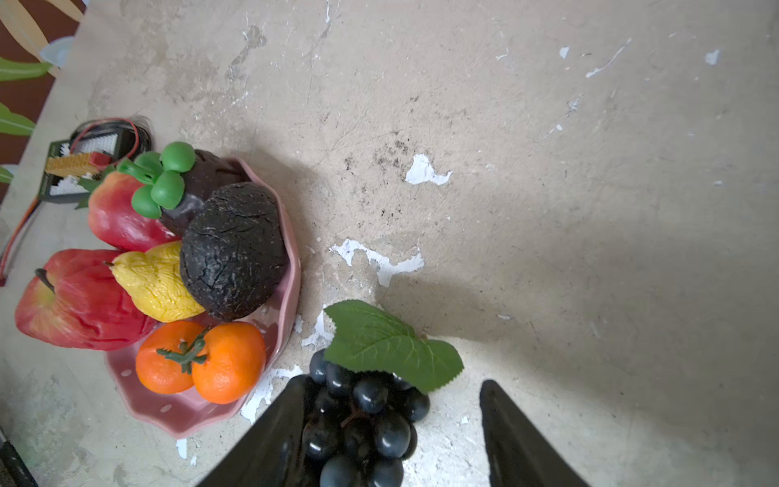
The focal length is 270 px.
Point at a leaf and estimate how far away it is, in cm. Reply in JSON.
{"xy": [374, 342], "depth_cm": 13.4}
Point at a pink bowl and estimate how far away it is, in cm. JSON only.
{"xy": [182, 411], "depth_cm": 20.4}
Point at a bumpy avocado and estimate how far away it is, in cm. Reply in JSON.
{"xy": [233, 254], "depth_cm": 15.4}
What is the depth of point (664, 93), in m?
0.152
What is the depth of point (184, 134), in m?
0.277
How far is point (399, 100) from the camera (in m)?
0.204
